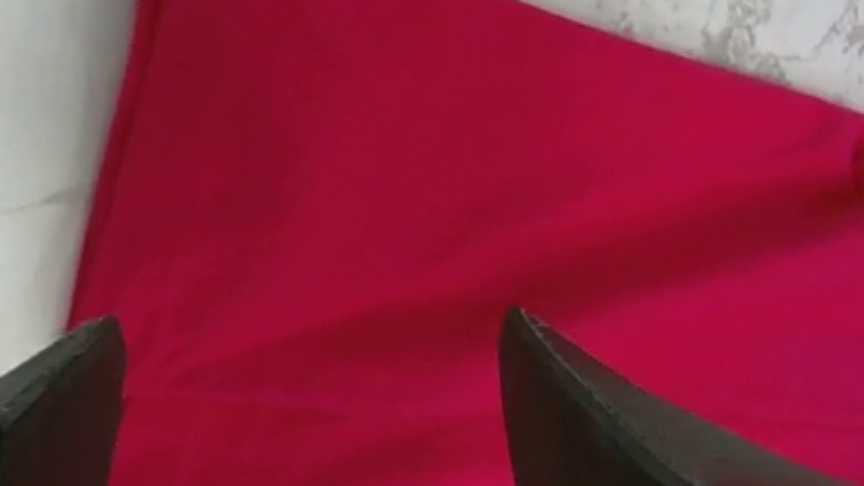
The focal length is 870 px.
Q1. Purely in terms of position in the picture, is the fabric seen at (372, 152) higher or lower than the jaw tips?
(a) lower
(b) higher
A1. b

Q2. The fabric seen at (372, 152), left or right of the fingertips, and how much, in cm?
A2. Right: 1.6 cm

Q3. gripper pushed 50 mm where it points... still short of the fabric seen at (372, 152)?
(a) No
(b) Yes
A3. b

